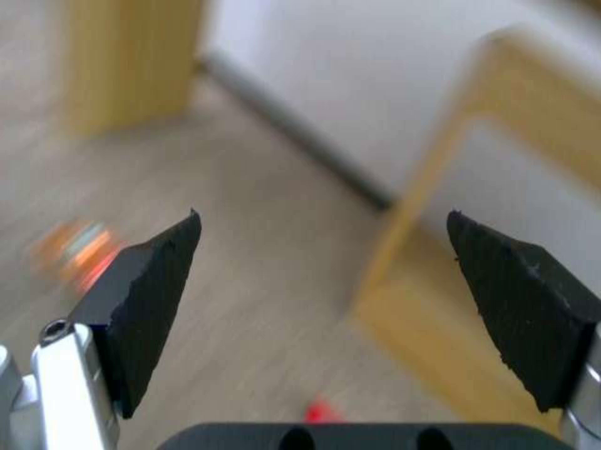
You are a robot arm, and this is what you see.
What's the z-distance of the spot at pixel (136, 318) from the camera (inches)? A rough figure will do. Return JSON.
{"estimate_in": 3}

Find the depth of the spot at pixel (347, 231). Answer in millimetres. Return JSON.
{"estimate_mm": 891}

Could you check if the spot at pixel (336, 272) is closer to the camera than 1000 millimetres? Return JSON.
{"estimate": true}

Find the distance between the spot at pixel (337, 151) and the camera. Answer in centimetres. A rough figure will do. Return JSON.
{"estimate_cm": 110}

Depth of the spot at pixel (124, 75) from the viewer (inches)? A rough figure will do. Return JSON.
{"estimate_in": 27}

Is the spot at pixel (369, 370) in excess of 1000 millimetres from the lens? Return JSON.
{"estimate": false}

